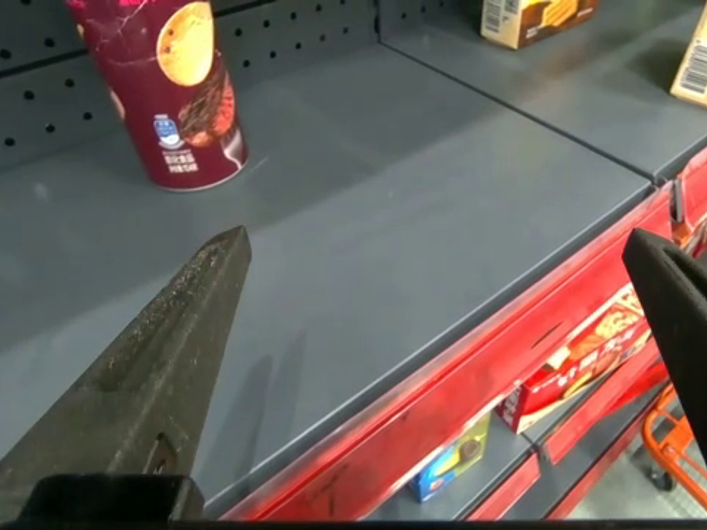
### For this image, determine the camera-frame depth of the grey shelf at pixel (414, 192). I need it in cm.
31.8

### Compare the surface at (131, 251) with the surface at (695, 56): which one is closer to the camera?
surface at (131, 251)

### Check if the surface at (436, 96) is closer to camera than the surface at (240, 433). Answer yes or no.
No.

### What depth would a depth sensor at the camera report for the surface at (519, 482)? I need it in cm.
53.8

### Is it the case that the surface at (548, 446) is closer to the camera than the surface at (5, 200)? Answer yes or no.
No.

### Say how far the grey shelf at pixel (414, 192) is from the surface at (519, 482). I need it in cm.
40.3

